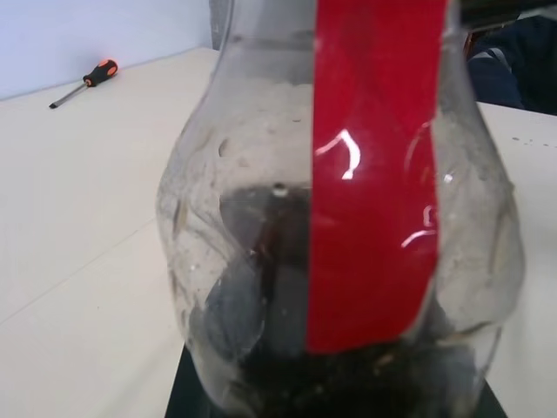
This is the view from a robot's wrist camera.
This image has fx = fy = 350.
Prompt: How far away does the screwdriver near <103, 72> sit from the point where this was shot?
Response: 22.5 inches

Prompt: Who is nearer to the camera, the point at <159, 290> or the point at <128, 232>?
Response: the point at <159, 290>

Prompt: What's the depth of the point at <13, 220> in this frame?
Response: 11.1 inches

